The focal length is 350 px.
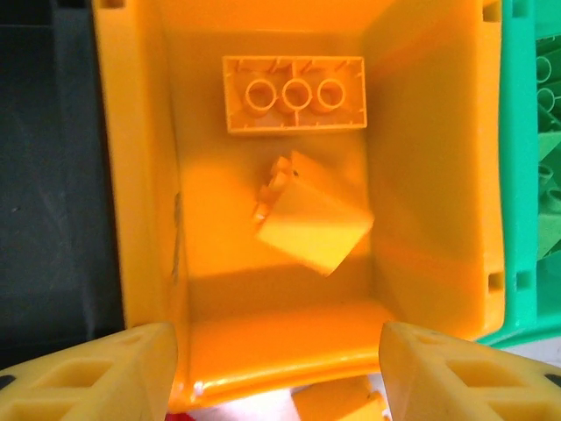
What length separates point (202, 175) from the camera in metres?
0.166

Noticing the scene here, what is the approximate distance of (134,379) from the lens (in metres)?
0.068

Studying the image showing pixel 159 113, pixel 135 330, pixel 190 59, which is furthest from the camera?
pixel 190 59

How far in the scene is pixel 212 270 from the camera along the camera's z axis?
0.171m

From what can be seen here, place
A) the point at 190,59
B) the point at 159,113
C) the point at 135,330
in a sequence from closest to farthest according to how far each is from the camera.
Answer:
the point at 135,330 → the point at 159,113 → the point at 190,59

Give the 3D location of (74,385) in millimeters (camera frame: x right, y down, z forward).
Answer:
(-42, 36, 71)

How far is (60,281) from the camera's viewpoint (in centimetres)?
15.9

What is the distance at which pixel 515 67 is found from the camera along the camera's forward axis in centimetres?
10.9

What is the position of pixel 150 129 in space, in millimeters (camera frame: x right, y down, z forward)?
(-34, -22, 92)

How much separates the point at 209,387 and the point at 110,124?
0.102 meters

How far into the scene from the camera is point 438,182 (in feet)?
0.427

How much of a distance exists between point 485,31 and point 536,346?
0.213 m

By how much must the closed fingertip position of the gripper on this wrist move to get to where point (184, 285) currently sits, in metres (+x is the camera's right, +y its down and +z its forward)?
(-0.041, -0.003, 0.058)

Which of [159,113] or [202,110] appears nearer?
[159,113]

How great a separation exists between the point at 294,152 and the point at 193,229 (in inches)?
2.43

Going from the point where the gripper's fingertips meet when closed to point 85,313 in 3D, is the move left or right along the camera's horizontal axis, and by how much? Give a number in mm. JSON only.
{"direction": "left", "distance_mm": 51}

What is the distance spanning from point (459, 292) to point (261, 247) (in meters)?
0.090

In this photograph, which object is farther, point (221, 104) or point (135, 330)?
point (221, 104)

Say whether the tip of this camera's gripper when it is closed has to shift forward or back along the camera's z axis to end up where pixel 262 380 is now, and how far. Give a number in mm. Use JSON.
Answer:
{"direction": "forward", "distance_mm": 46}

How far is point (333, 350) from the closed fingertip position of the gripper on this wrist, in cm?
6.2

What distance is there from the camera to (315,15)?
15.2cm

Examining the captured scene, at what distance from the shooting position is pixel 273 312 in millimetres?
178

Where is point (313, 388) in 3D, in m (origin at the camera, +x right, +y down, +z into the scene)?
(0.021, 0.098, 0.190)

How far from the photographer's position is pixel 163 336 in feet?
0.273

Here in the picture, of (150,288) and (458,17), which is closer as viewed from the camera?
(150,288)

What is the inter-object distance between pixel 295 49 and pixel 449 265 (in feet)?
0.396

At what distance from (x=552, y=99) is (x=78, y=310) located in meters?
0.260
